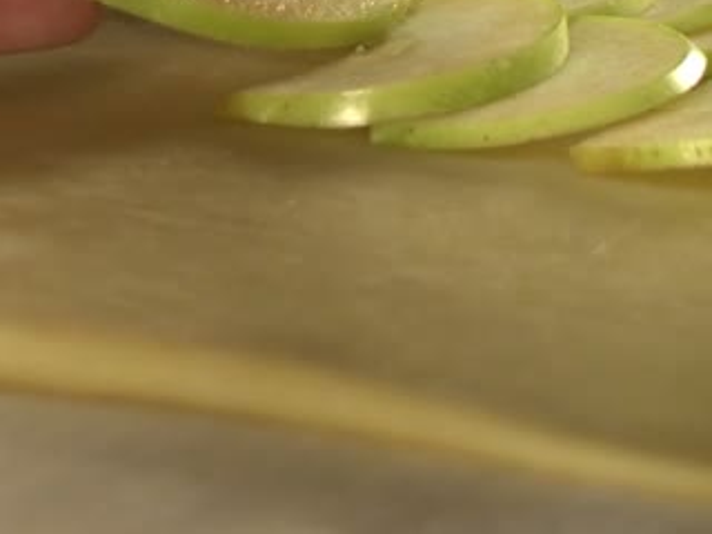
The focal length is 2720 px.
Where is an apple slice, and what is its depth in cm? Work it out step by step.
Position in the image: (426, 61)
Edge pixels: (230, 114), (564, 16)
Apparent size = √((564 − 230)² + (114 − 16)²) = 348 px
Real size ≈ 6.0 cm
Depth = focal length × real size ÷ apparent size = 2720 × 6.0 ÷ 348 = 46.9 cm
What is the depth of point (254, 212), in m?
0.436
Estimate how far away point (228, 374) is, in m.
0.395
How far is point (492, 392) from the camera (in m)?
0.389
